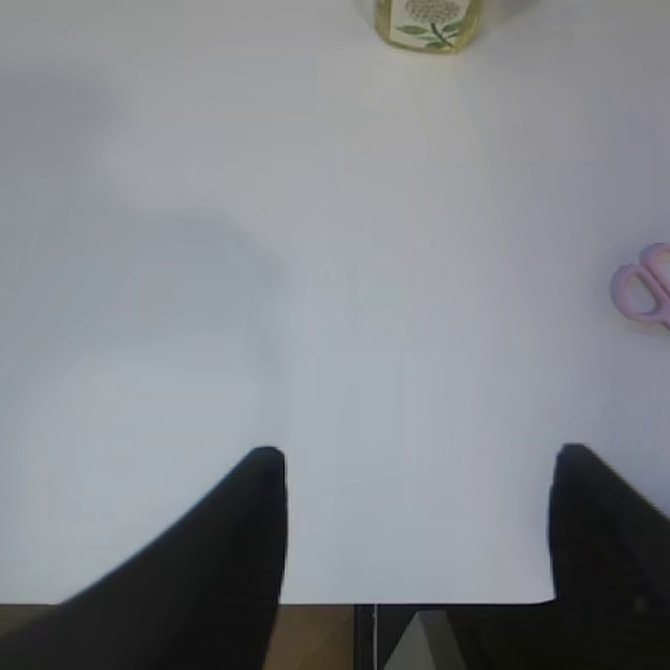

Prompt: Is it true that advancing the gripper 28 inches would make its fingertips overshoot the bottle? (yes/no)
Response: Yes

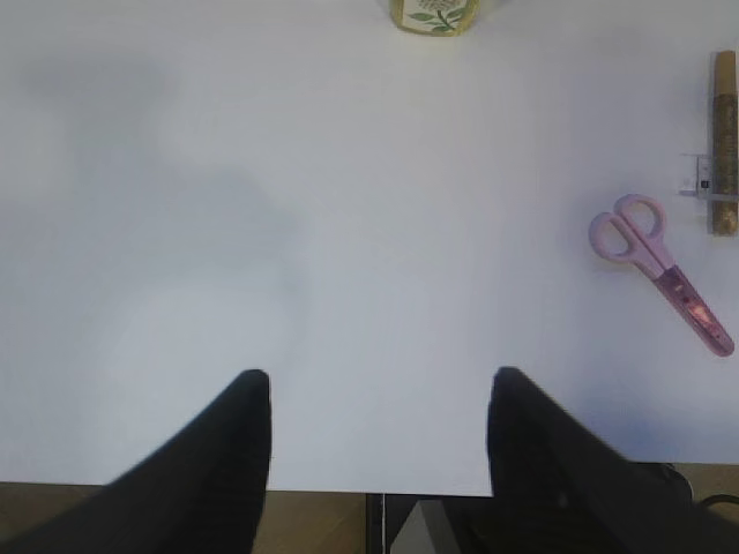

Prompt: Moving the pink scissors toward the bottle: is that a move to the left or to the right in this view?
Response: left

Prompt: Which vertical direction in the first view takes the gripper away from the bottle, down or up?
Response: down

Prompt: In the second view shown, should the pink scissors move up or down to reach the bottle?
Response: up

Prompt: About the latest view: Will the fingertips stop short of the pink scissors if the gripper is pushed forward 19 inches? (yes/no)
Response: No

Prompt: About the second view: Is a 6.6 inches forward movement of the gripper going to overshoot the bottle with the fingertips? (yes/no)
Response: No

